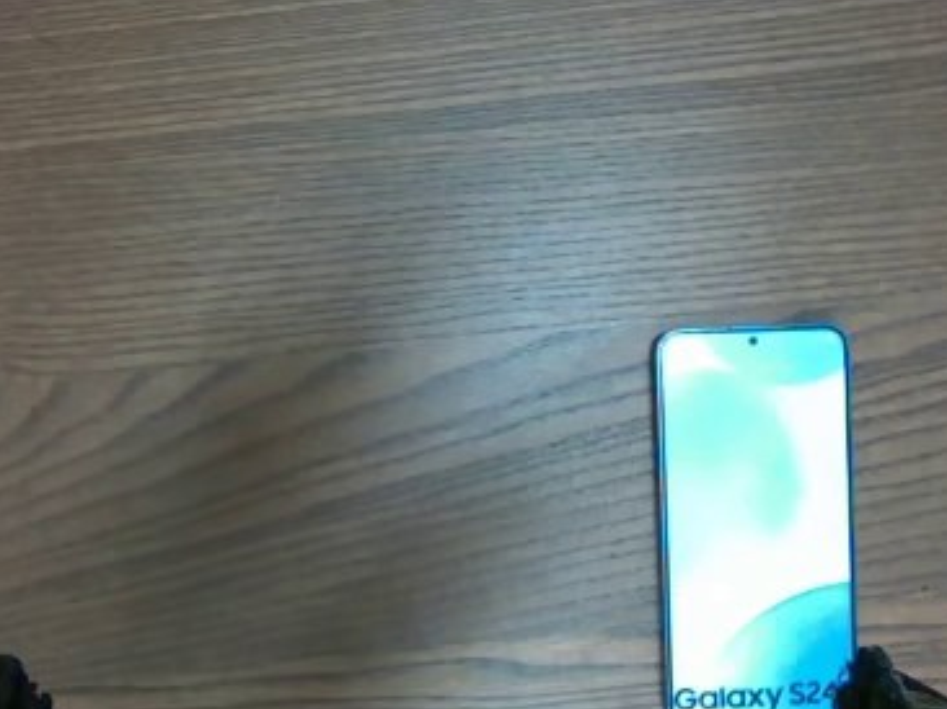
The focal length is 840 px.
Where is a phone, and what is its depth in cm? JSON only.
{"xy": [751, 379], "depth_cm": 32.5}
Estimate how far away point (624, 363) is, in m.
0.33
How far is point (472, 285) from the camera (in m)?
0.33
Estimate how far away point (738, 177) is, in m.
0.33
